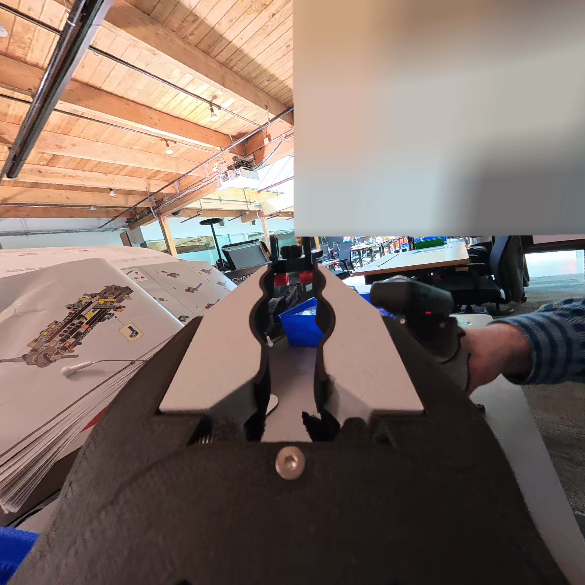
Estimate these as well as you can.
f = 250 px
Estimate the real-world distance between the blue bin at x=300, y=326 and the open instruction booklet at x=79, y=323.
19.7 inches
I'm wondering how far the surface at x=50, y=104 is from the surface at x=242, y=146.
121.1 inches
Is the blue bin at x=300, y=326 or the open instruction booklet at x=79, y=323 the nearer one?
the open instruction booklet
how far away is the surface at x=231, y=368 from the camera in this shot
2.9 inches
